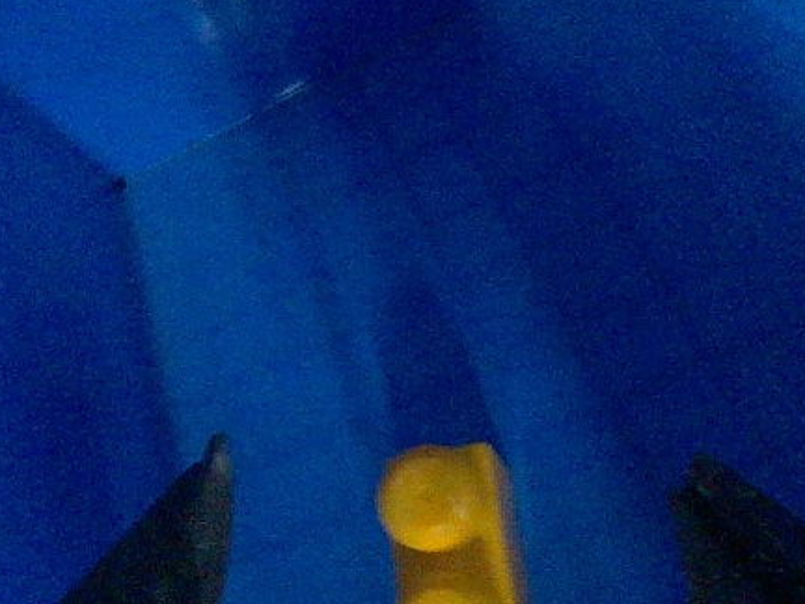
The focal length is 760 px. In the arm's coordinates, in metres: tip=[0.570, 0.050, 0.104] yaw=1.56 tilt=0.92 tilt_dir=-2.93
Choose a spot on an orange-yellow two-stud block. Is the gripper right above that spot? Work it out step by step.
Orange-yellow two-stud block: at (455, 571)
Spot straight below the gripper: (565, 550)
Offset right in the image ≈ -0.025 m
Offset up in the image ≈ -0.006 m
Image right, in the arm's axes = (cos(yaw), sin(yaw)) = (cos(1.56), sin(1.56)) = (0.011, 1.000)
Image up, in the arm's axes = (-sin(yaw), cos(yaw)) = (-1.000, 0.011)
Move = offset right × image right + offset up × image up = -0.025 × (0.011, 1.000) + (-0.006) × (-1.000, 0.011) = (0.006, -0.025) m
Target = tip + move = (0.570, 0.050) + (0.006, -0.025) = (0.576, 0.025) m
Distance to move = √(0.006² + (-0.025)²) = 0.026 m
Lined up (within 0.02 m)? 0.026 ≥ 0.02, so no
